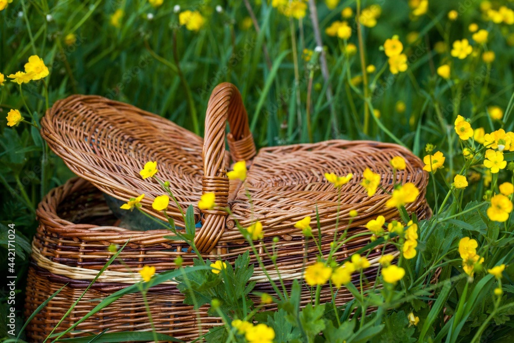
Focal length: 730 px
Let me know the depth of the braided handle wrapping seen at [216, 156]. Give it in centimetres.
67.5 centimetres
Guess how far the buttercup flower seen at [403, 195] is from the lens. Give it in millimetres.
560 millimetres
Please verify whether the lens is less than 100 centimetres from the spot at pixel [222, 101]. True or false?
true
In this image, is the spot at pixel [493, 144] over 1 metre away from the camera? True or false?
false
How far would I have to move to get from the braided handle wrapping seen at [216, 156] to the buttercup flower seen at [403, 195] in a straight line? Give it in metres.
0.191 metres
